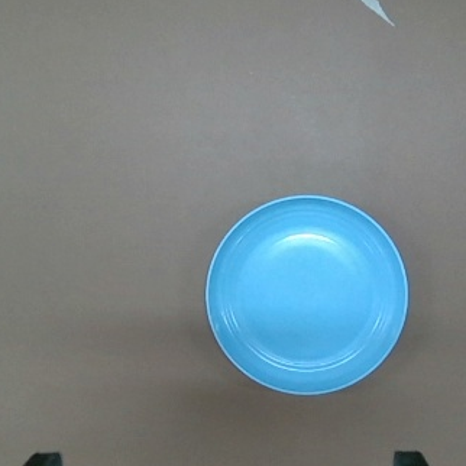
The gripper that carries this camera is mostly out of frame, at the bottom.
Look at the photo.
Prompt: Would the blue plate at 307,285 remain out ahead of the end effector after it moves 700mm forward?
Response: No

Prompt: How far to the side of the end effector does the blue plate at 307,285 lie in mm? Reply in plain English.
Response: For the blue plate at 307,285: 52mm right.

